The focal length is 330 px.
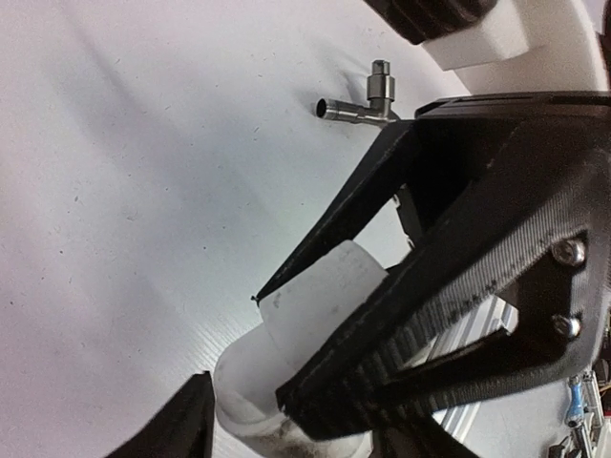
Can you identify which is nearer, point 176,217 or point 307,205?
point 176,217

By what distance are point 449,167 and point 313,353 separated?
73mm

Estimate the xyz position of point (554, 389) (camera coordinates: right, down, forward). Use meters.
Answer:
(0.443, 0.287, 0.388)

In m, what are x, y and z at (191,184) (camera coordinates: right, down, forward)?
(-0.073, -0.027, 0.216)

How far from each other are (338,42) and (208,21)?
0.16 meters

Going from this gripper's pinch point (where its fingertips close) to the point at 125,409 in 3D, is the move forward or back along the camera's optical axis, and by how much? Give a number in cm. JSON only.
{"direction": "forward", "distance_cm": 6.0}

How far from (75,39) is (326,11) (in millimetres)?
301

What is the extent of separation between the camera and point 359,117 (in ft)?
0.98

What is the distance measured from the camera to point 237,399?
0.07 m

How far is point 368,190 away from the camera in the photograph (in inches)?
3.90

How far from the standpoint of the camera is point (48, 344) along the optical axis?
0.14 m

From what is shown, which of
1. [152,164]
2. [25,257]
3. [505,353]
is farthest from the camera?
[152,164]

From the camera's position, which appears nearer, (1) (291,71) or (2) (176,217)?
(2) (176,217)

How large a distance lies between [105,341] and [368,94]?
1.026 feet

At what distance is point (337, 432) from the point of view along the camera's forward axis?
0.199 ft

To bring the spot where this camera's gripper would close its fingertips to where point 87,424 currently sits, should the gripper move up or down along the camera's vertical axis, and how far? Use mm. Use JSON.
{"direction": "down", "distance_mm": 67}

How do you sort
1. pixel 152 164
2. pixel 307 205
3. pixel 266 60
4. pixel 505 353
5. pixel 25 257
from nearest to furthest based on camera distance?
pixel 505 353 → pixel 25 257 → pixel 152 164 → pixel 307 205 → pixel 266 60

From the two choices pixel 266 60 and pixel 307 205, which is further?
pixel 266 60

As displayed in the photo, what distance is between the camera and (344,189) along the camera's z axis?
0.10 metres

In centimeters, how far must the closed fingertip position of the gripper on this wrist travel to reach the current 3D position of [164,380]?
12.1

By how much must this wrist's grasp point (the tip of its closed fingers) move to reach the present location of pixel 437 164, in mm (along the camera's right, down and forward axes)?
(47, -72, 9)

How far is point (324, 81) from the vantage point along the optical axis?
311 millimetres

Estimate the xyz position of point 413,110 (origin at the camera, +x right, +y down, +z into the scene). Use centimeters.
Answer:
(14.8, -14.4, 37.8)

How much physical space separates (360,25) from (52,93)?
38.3 centimetres

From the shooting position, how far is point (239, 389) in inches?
2.60

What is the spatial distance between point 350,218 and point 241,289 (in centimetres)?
13.4

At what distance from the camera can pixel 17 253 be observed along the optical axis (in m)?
0.15
